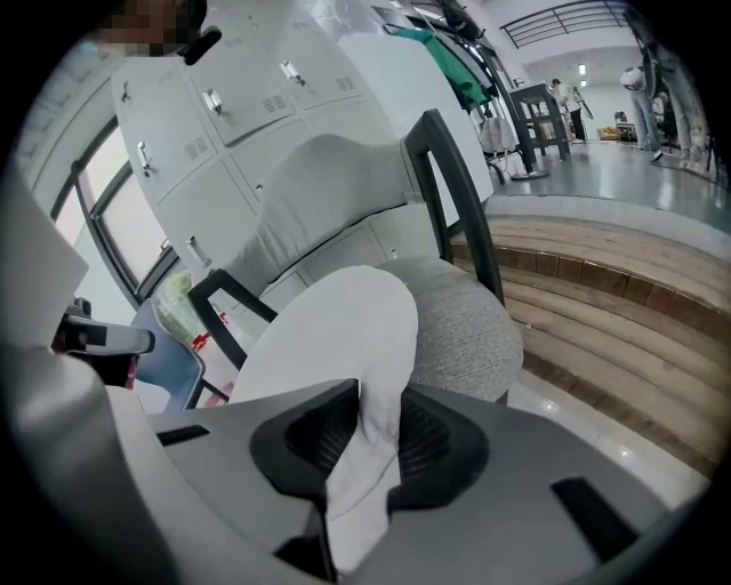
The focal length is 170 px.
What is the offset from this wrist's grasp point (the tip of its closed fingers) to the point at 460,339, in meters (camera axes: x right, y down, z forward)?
(0.081, -0.017, 0.023)

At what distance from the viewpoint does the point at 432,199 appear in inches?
9.87

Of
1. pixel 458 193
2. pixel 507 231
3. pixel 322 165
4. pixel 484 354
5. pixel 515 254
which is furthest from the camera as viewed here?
pixel 507 231

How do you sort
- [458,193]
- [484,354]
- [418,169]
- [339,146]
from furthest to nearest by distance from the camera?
[339,146], [418,169], [458,193], [484,354]

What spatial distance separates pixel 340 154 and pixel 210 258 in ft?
1.653

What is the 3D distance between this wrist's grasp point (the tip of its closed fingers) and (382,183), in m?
0.366

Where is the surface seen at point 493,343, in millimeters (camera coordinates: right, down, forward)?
(96, 38, 116)

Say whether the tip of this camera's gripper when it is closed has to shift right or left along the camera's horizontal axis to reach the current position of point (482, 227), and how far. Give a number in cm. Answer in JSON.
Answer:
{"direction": "right", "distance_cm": 12.6}

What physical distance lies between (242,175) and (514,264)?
1.038 metres

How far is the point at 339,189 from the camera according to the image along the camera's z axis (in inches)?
15.57

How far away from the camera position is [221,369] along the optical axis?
69.7 cm

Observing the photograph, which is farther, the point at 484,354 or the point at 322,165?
the point at 322,165

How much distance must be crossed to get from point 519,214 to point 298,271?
110.6 cm

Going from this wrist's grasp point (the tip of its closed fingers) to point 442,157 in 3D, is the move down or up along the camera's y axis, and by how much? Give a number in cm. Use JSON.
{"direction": "up", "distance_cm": 19.7}

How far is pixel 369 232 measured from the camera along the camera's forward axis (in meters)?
0.655

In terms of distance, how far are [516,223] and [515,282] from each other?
0.357 metres

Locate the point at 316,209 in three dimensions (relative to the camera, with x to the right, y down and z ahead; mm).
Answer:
(-145, -233, 432)

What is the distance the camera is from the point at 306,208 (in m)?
0.431

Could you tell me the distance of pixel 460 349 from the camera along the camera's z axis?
123 millimetres

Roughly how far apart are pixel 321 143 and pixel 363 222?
32.2 cm

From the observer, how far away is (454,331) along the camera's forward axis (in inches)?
5.45

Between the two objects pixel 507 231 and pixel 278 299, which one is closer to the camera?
pixel 278 299

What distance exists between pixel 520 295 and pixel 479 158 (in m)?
0.775

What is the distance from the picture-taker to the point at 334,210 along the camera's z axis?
43.0 centimetres

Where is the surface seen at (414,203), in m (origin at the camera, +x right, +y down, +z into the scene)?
(0.084, -0.175, 0.304)

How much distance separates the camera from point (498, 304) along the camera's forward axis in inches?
6.01

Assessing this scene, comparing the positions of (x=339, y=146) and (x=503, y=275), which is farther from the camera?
(x=503, y=275)
